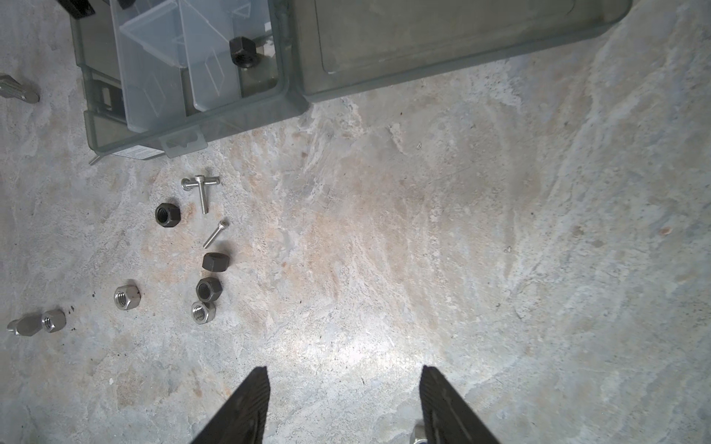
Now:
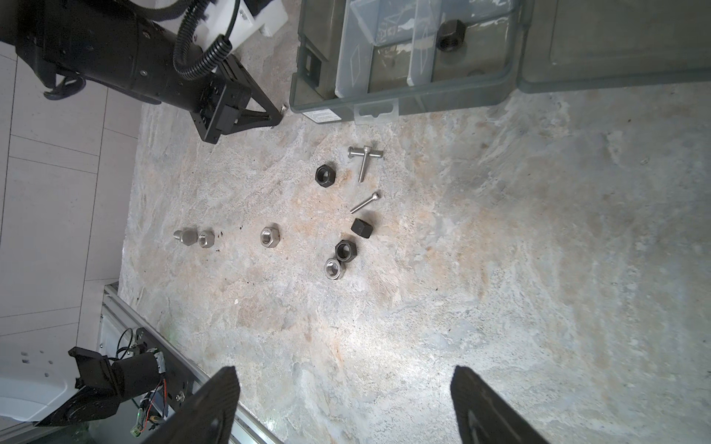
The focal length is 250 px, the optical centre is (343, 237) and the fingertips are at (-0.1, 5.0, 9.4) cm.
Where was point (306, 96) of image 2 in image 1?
[110, 134]
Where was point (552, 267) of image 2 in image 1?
[381, 253]
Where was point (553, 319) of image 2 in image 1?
[393, 299]
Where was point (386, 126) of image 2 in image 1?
[216, 150]
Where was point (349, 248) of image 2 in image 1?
[209, 286]
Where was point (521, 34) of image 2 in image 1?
[287, 50]
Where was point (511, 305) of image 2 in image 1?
[361, 297]
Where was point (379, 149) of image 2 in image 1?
[214, 176]
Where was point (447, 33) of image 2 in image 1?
[236, 50]
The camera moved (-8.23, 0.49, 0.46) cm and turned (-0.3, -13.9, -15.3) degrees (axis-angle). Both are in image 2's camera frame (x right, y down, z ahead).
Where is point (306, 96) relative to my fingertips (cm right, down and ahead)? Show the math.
Same point in image 1: (110, 134)
Lens distortion: small
Corrected for the turn = (110, 134) rotated by (0.3, 13.9, 15.3) degrees = (231, 106)
Parallax in x = 231 - 306 = -75 px
Pixels from centre = 231 - 343 = -112 px
Depth = (focal length × move right - pixels from centre × move ahead) / parallax = (250 × (-8.23) - (-112) × 0.46) / (-75) = (-2057.5 - (-51.52)) / (-75) = -2005.98 / (-75) = 26.7 cm
Right of the camera ≈ -4.0 cm
Down from the camera ≈ -14.2 cm
Offset = (right, down, depth) - fingertips = (-4.0, -14.2, 26.7) - (-0.1, 5.0, 9.4) = (-3.9, -19.2, 17.3) cm
If I closed now, would that point be between the fingertips? no
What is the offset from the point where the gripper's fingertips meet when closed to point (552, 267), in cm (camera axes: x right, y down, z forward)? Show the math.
Same point in image 1: (381, 253)
Lens distortion: small
Corrected for the turn = (381, 253) rotated by (0.3, 13.9, 15.3) degrees = (440, 271)
Parallax in x = 440 - 552 = -112 px
Pixels from centre = 440 - 343 = 97 px
Depth = (focal length × move right - pixels from centre × move ahead) / parallax = (250 × (-8.23) - 97 × 0.46) / (-112) = (-2057.5 - 44.62) / (-112) = -2102.12 / (-112) = 18.8 cm
Right of the camera ≈ 15.8 cm
Down from the camera ≈ 2.1 cm
Offset = (right, down, depth) - fingertips = (15.8, 2.1, 18.8) - (-0.1, 5.0, 9.4) = (15.9, -2.9, 9.4) cm
If I closed now, would that point be between the fingertips? no
